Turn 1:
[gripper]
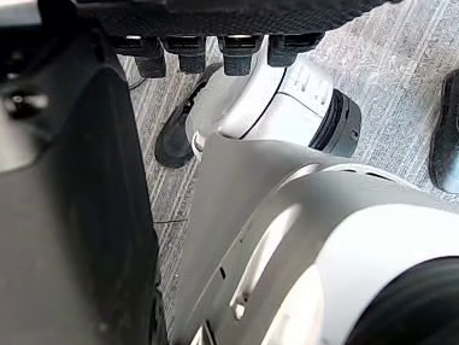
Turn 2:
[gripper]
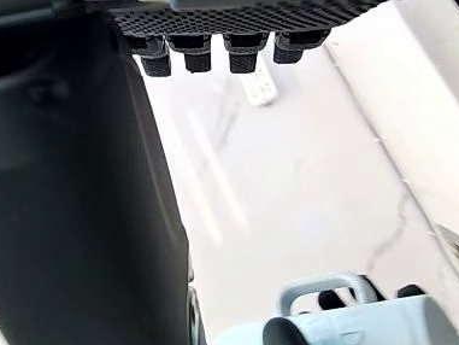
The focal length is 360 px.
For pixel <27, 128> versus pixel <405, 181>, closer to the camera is pixel <27, 128>.
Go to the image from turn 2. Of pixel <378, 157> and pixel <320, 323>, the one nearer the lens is pixel <320, 323>.
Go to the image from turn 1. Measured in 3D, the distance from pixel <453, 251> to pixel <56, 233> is 3.9 inches.
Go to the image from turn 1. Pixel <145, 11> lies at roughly 2.6 inches from the camera.
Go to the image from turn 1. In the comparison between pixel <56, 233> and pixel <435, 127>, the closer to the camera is pixel <56, 233>.
